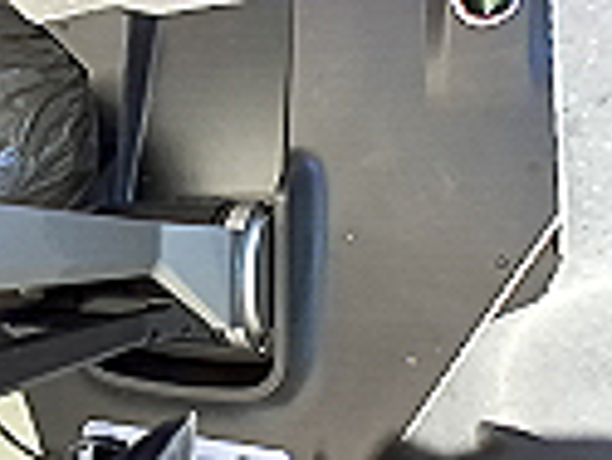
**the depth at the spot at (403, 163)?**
Roughly 38.1 cm.

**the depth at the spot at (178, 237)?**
Roughly 27.2 cm.

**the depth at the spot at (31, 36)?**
Roughly 31.4 cm.

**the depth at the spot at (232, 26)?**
Roughly 46.2 cm.

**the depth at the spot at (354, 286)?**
Roughly 37.7 cm.

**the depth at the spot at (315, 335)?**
Roughly 37.7 cm.

